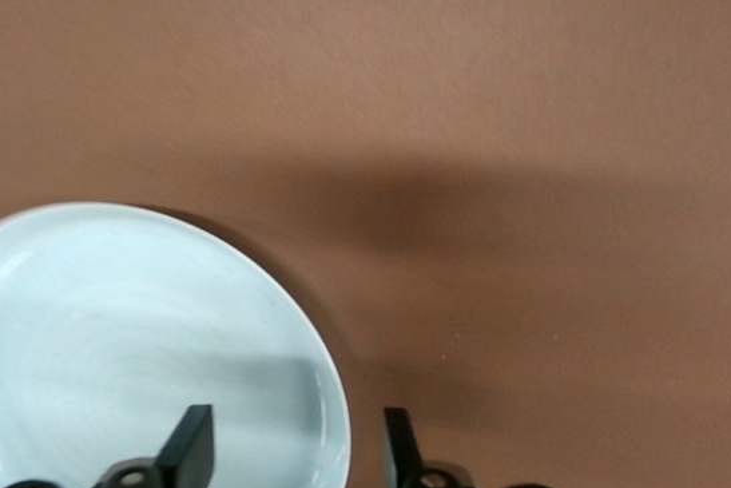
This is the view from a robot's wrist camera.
Teleop check — nudging the hand 2 cm forward, would it still be short of the plate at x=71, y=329? Answer yes or no.
Answer:
yes
side-to-side offset of the plate from fingertips
Answer in cm.
Answer:
9.8 left
Should the arm shift up or down, in the image from its camera, to be aimed at the plate?
Answer:
up
